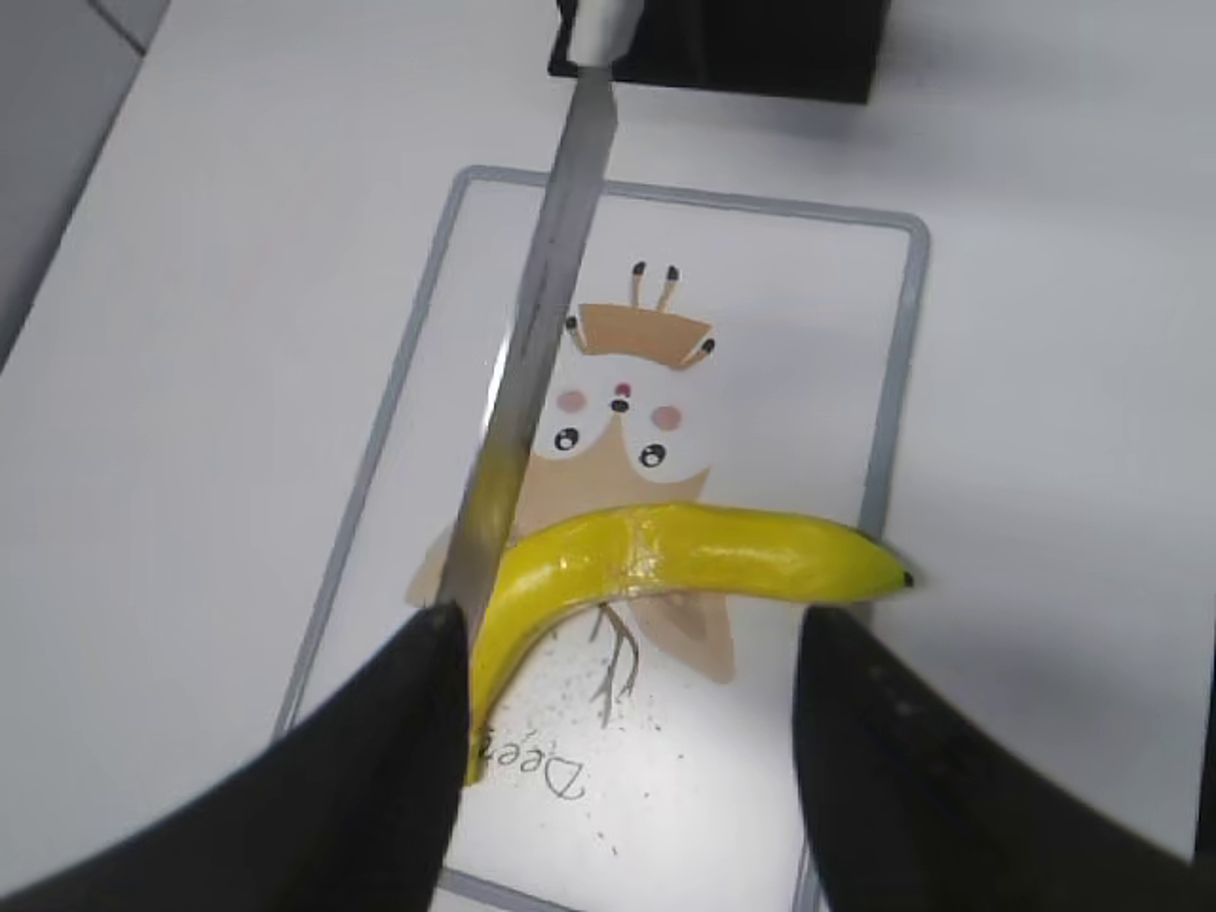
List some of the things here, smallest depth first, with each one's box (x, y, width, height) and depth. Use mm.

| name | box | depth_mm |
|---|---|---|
| white cutting board | [306, 180, 606, 732] | 351 |
| yellow banana | [466, 504, 446, 281] | 351 |

